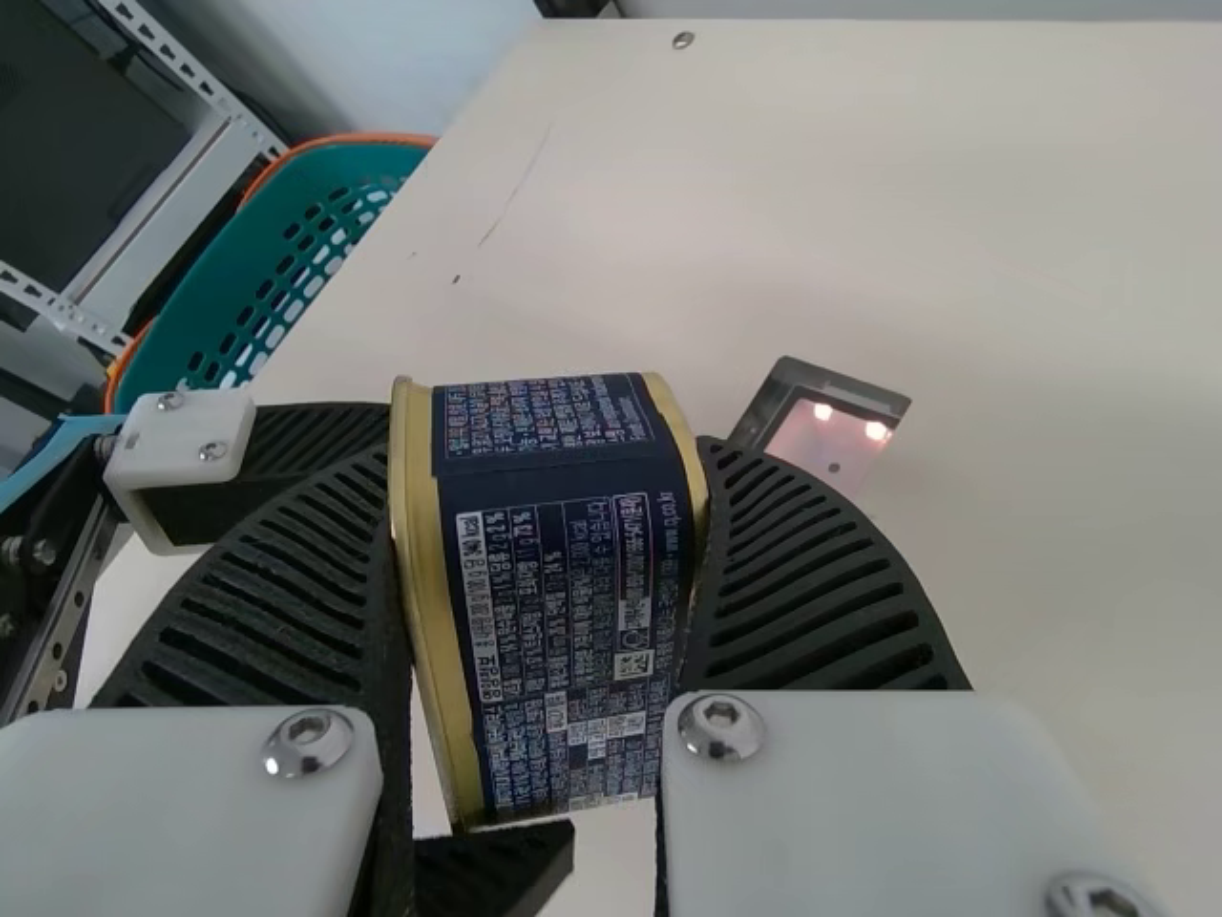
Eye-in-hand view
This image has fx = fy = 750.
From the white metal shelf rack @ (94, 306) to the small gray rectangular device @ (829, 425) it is 117 cm.
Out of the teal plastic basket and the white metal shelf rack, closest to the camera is the teal plastic basket.
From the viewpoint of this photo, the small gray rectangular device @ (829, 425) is 31 cm away.
